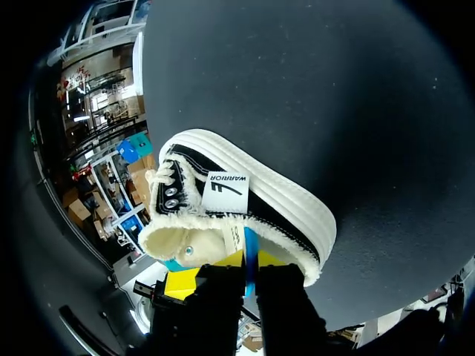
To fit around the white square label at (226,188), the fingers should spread 34 mm.
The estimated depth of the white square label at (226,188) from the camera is 118 mm.
